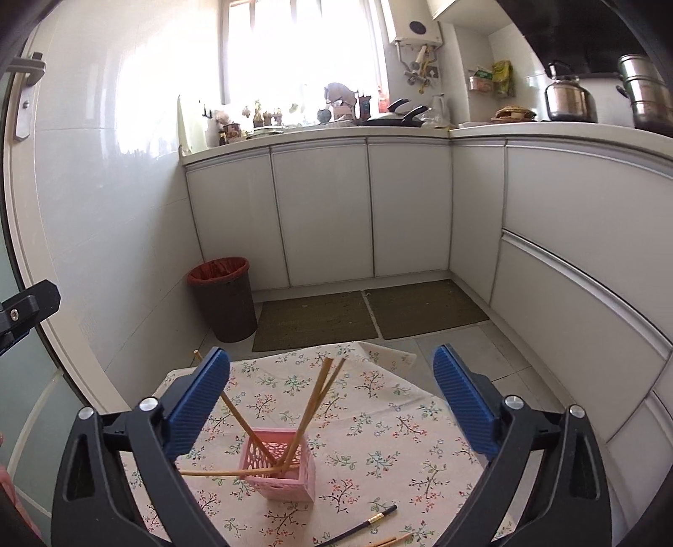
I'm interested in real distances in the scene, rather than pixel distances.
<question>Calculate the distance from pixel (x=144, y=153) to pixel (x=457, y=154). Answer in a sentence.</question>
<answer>It's about 123.9 centimetres.</answer>
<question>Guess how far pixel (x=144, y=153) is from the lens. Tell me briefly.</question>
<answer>Roughly 63.5 centimetres.</answer>
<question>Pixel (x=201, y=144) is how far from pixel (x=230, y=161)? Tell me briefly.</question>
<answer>roughly 30.0 centimetres</answer>
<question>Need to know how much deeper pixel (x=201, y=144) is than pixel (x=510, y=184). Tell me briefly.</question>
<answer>Approximately 38.2 centimetres.</answer>
